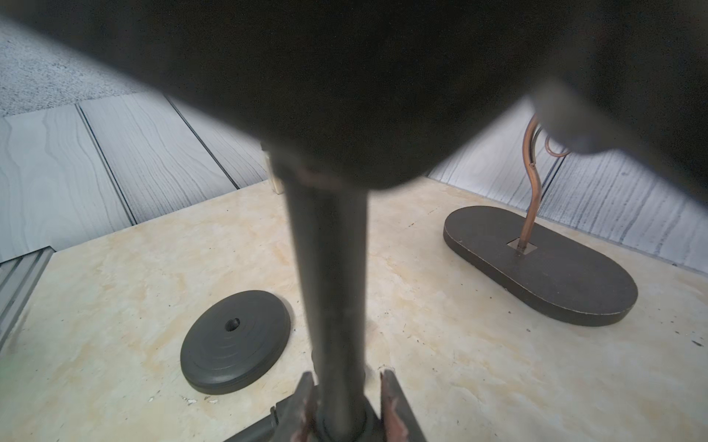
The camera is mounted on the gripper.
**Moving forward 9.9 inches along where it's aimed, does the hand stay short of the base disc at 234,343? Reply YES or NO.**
NO

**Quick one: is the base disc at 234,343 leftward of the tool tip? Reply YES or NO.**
YES

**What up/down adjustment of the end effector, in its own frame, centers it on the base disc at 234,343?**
down: 4.5 inches

